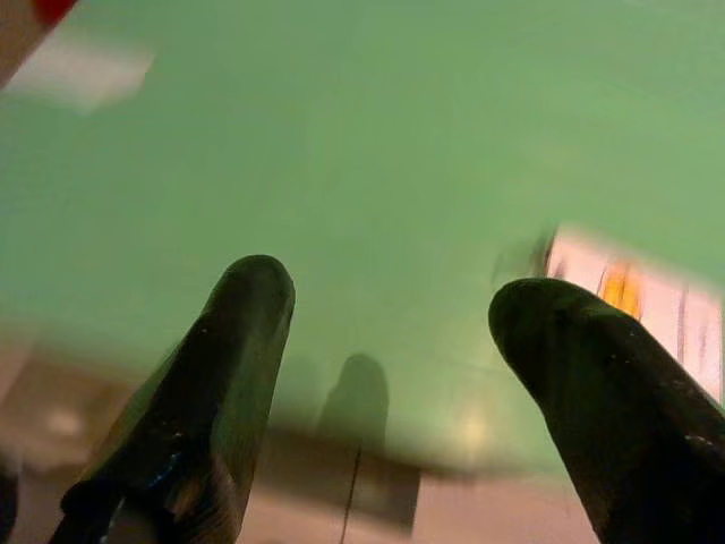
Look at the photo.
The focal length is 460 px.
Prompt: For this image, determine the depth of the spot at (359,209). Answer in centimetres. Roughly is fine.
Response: 19 centimetres

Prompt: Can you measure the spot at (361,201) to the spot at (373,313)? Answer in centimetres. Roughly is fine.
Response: 5 centimetres

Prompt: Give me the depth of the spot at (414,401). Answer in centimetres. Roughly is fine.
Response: 16 centimetres

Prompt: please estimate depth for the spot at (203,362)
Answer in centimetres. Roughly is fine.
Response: 6 centimetres

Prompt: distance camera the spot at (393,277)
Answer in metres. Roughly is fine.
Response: 0.18 metres

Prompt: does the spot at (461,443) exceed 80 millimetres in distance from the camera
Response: Yes

